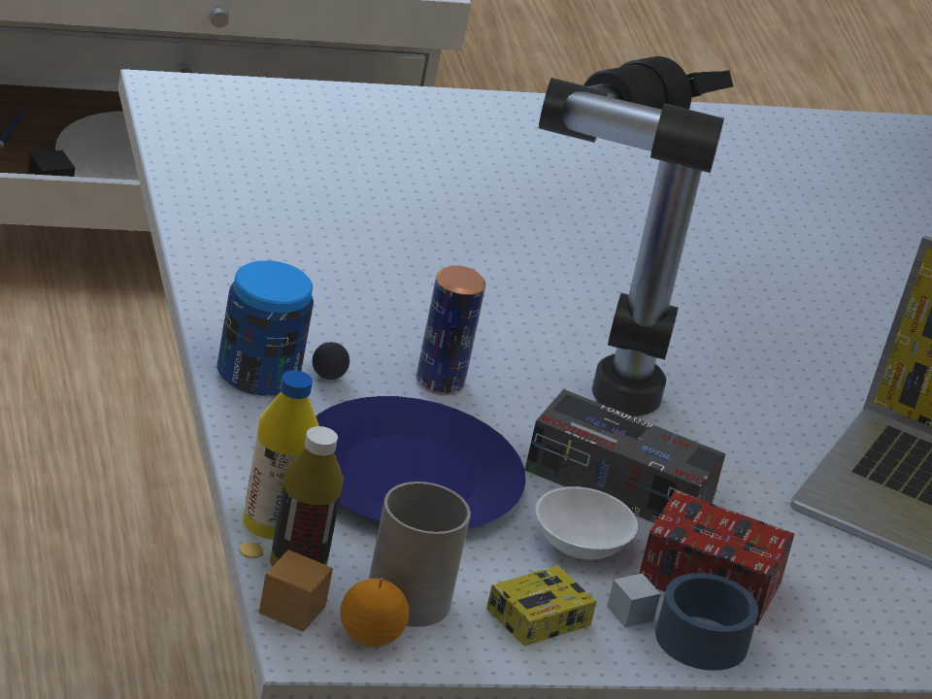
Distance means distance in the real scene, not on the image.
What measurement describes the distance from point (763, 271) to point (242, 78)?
2.217ft

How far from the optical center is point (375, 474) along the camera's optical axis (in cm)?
362.4

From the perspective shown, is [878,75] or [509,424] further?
[878,75]

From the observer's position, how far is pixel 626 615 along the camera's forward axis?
3482 mm

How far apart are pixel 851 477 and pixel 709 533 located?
0.283 m

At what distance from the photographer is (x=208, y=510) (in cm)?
457.4

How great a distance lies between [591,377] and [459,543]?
504 mm

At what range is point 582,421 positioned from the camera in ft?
12.015

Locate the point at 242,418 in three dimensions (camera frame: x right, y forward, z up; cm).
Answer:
(-23.1, 367.3, -7.2)

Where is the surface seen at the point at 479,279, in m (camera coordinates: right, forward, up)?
(0.014, 3.726, 0.074)

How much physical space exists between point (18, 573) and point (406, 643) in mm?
1105

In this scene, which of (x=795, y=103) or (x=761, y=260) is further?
(x=795, y=103)

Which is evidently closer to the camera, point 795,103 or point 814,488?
point 814,488

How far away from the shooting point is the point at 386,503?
3.397 meters

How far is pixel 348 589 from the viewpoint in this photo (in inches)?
136.21

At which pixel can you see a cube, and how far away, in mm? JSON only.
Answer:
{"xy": [295, 590], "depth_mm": 3372}

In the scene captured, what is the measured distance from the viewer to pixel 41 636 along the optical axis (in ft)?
14.102

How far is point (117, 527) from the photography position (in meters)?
4.508
